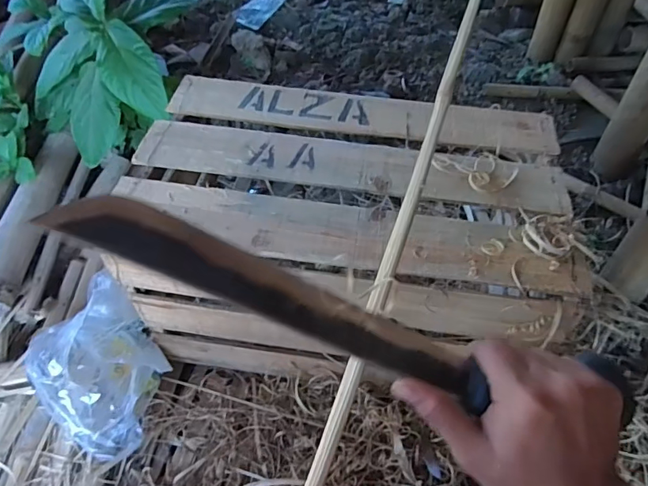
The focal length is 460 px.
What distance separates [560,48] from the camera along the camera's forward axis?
1407 mm

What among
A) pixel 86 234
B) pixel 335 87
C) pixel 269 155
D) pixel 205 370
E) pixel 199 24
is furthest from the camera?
pixel 199 24

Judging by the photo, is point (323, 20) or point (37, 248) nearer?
point (37, 248)

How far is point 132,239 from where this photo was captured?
0.261 meters

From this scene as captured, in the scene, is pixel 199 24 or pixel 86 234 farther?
pixel 199 24

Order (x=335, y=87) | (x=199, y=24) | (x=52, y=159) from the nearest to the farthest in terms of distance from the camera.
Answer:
(x=52, y=159)
(x=335, y=87)
(x=199, y=24)

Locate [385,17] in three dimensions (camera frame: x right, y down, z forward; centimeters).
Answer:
(21.8, -80.2, 162.5)

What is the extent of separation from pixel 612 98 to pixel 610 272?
2.012 ft

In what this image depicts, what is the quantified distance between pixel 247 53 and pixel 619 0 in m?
1.091

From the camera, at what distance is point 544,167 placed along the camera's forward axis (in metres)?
0.631

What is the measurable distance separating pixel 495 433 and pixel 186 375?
2.181 ft

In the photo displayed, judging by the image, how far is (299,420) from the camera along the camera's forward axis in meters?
0.720

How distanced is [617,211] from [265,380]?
0.871 m

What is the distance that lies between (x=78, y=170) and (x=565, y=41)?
141.1 centimetres

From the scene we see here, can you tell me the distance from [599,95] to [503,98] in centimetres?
24.1

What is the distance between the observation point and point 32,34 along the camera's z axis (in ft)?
3.383

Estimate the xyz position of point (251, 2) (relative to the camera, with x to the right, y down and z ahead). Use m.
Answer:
(-0.260, -0.858, 1.624)

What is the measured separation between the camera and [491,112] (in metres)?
0.711

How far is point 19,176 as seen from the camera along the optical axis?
3.164 feet

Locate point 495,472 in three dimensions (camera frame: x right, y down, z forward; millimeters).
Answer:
(98, 132, 263)

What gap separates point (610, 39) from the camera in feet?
4.609

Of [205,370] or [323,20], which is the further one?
[323,20]

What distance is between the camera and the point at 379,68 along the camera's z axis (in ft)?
4.755
